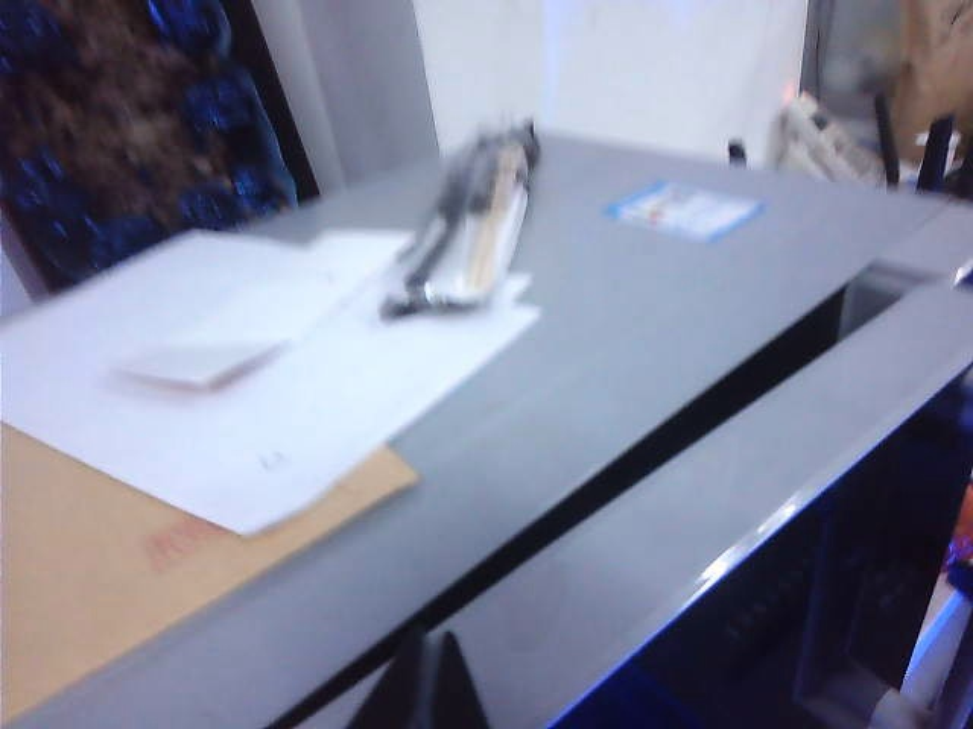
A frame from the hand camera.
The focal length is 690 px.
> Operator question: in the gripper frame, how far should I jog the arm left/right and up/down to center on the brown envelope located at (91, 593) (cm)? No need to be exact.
9cm left, then 5cm down.
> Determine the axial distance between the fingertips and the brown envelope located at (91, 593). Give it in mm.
58mm.
